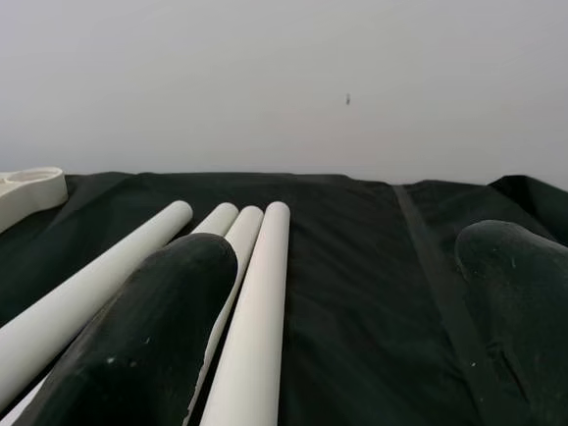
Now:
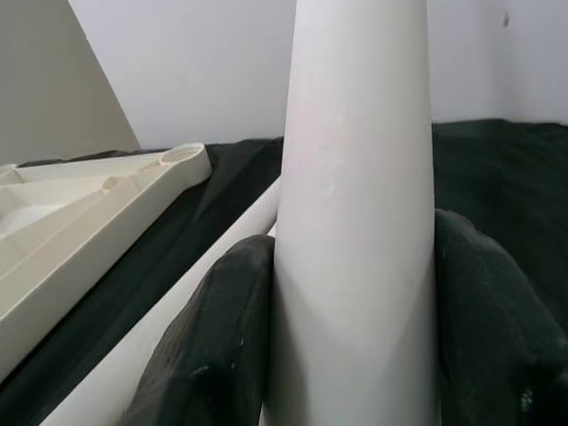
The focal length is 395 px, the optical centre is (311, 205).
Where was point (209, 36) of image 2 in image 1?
[80, 67]
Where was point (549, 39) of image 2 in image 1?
[376, 117]
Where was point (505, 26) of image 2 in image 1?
[347, 103]
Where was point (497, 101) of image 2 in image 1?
[340, 160]
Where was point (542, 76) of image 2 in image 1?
[371, 143]
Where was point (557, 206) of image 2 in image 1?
[380, 234]
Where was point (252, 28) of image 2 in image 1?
[129, 68]
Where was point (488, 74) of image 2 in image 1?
[333, 137]
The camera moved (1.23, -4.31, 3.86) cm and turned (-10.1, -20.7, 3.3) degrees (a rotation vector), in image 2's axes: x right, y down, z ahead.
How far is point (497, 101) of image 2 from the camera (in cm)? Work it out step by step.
In image 1: (340, 160)
Lens distortion: small
With the camera's turn undone = (340, 160) rotated by (10.1, 20.7, -3.3) degrees = (494, 72)
Parallax in y = 72 − 101 = -29 px
Pixels from centre = 72 − 205 = -133 px
Depth = (focal length × move down − pixels from centre × move ahead) / parallax = (395 × (-4.31) − (-133) × 3.86) / (-29) = (-1702.45 − (-513.38)) / (-29) = -1189.07 / (-29) = 41.0 cm
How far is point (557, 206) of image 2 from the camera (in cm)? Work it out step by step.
In image 1: (380, 234)
Lens distortion: small
With the camera's turn undone = (380, 234) rotated by (10.1, 20.7, -3.3) degrees = (545, 153)
Parallax in y = 153 − 206 = -53 px
Pixels from centre = 153 − 205 = -52 px
Depth = (focal length × move down − pixels from centre × move ahead) / parallax = (395 × (-4.31) − (-52) × 3.86) / (-53) = (-1702.45 − (-200.72)) / (-53) = -1501.73 / (-53) = 28.3 cm
